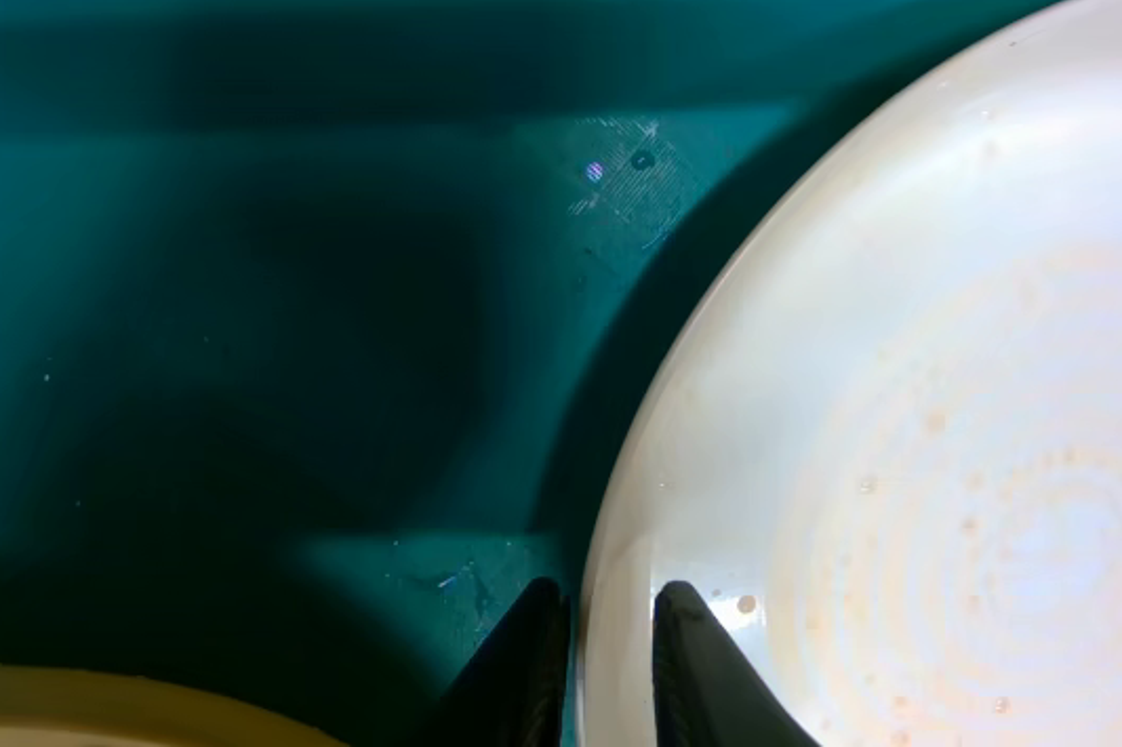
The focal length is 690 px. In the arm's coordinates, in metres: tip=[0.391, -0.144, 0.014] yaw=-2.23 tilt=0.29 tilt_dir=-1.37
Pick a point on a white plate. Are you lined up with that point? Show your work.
White plate: pixel (948, 472)
Going straight down, the gripper lands at: (592, 568)
Gap right in the picture ≈ 0.060 m
Gap up in the picture ≈ 0.012 m
Picture right, in the arm's axes = (cos(yaw), sin(yaw)) = (cos(-2.23), sin(-2.23)) = (-0.612, -0.790)
Picture up, in the arm's axes = (-sin(yaw), cos(yaw)) = (0.790, -0.612)
Move = gap right · picture right + gap up · picture up = 0.060 · (-0.612, -0.790) + 0.012 · (0.790, -0.612) = (-0.027, -0.055) m
Goal = tip + move = (0.391, -0.144) + (-0.027, -0.055) = (0.364, -0.199) m
Length of the move = √((-0.027)² + (-0.055)²) = 0.061 m
Lined up (within 0.02 m)? 0.061 ≥ 0.02, so no
